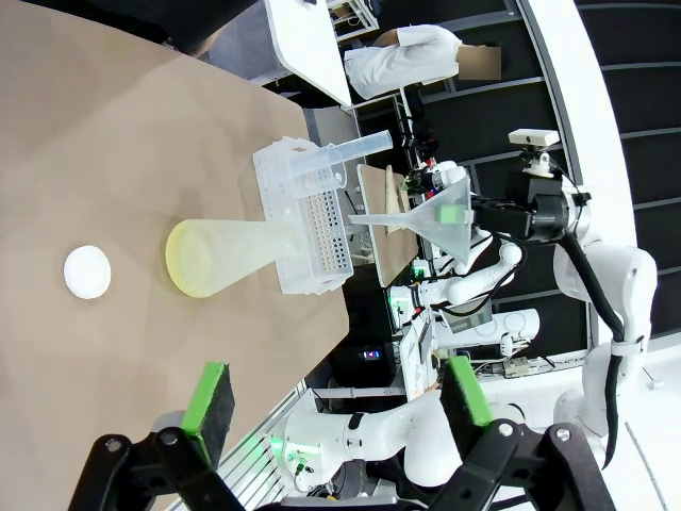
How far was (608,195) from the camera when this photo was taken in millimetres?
3691

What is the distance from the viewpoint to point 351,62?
222.5 cm

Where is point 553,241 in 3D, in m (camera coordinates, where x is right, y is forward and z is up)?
(0.289, 0.464, 0.029)

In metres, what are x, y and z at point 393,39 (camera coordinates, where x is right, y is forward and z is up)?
(0.331, 2.079, 1.366)

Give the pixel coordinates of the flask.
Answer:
[229, 252]

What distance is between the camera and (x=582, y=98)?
3609mm

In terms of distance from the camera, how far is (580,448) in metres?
0.091

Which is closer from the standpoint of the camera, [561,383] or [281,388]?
[281,388]

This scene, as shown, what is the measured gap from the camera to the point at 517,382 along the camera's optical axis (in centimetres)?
429.5

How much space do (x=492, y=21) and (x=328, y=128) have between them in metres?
2.873

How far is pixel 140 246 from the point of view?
41.1 cm

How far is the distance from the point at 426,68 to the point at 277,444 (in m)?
2.180

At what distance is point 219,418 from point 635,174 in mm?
5046

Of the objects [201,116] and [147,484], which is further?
[201,116]

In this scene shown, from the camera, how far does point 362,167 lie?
182.9cm

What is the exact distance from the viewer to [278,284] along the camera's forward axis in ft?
2.269

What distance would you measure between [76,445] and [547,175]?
61.0 cm

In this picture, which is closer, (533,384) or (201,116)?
(201,116)
